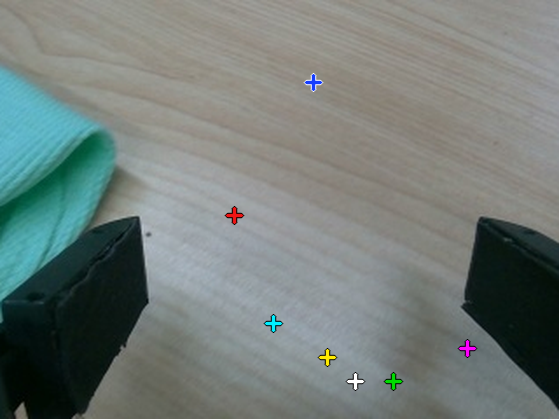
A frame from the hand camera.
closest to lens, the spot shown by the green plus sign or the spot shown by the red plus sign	spot shown by the green plus sign
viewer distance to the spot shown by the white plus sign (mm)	103
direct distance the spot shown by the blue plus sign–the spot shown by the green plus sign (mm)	108
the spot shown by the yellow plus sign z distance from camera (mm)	106
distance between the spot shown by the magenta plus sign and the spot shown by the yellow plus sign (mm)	40
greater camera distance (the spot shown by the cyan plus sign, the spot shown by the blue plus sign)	spot shown by the blue plus sign
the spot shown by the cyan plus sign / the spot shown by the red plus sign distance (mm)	37
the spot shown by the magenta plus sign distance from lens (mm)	108
